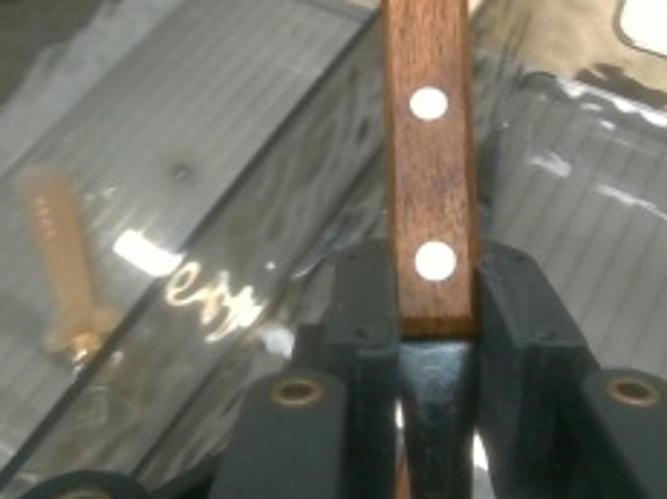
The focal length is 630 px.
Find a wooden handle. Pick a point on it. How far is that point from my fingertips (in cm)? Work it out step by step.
Where the fingertips would meet: at (424, 284), depth ≈ 11.2 cm
Wooden handle: at (431, 209), depth ≈ 9.2 cm
Ahead = object depth - fingertip depth = 9.2 - 11.2 = -2.0 cm
Right of the fingertips ≈ -0.1 cm
Down from the fingertips ≈ -1.2 cm
Total distance = √(ahead² + right² + down²) = √((-2.0)² + (-0.1)² + (-1.2)²) = 2.3 cm
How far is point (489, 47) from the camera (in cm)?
23.1
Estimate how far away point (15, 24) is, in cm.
26.4
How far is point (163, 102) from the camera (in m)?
0.295
